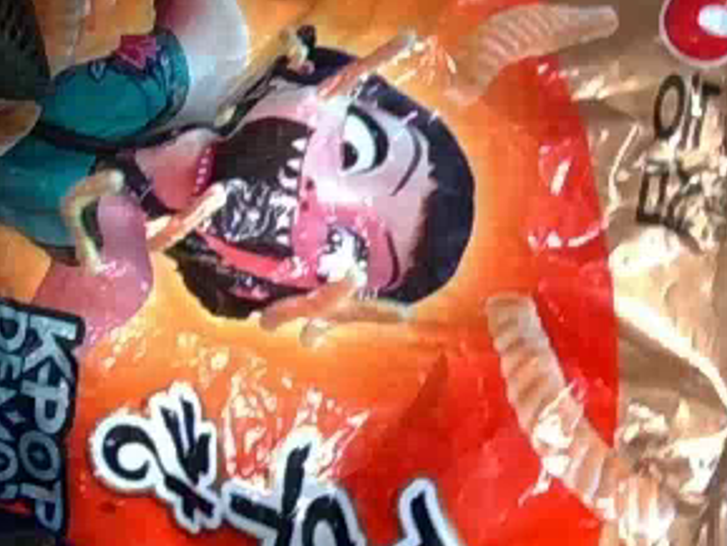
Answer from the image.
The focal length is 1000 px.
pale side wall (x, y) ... Can't see any pale side wall.
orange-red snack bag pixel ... (345, 368)
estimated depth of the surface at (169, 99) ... 199 mm.
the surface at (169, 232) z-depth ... 189 mm.
